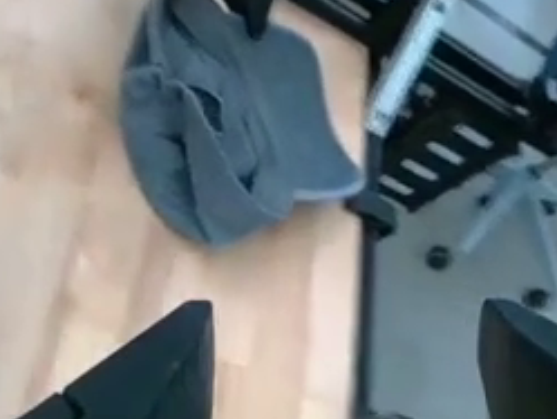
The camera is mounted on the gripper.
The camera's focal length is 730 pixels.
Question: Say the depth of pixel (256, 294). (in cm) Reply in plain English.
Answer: In camera coordinates, pixel (256, 294) has a depth of 53.8 cm.

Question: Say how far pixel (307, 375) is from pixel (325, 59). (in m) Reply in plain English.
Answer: Taking depth into account, pixel (307, 375) and pixel (325, 59) are 0.324 m apart.

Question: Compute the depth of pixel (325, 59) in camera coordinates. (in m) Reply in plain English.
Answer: Pixel (325, 59) lies at roughly 0.712 m from the camera.

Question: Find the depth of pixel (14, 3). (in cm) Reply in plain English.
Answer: From where the picture was taken, pixel (14, 3) is about 52.8 cm away.

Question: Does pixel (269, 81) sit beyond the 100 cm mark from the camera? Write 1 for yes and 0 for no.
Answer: 0

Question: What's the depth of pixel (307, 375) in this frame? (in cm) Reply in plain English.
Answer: Looking through the camera, pixel (307, 375) is about 53.2 cm away.

